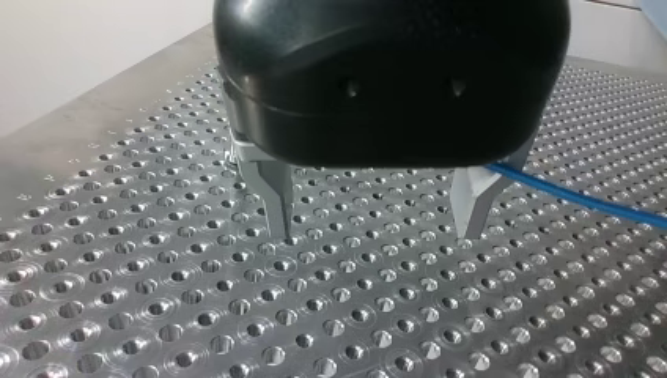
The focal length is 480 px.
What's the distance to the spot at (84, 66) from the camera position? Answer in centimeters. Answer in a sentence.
The distance from the camera to the spot at (84, 66) is 40.3 cm.
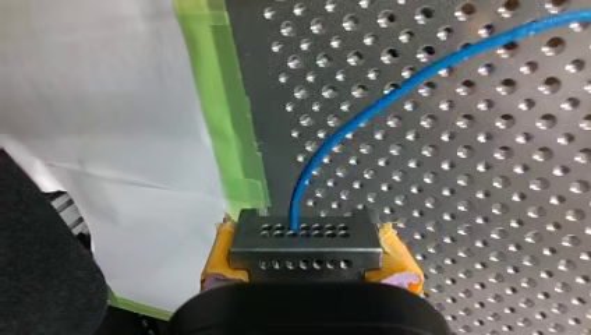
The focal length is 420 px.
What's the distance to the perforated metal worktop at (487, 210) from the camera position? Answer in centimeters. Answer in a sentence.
The distance from the camera to the perforated metal worktop at (487, 210) is 26.8 cm.
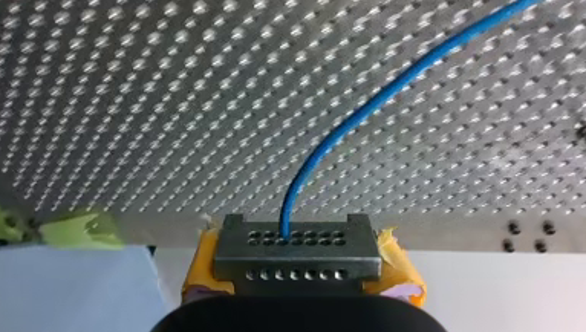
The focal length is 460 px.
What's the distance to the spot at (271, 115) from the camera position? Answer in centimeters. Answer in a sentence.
The distance from the camera to the spot at (271, 115) is 36.0 cm.
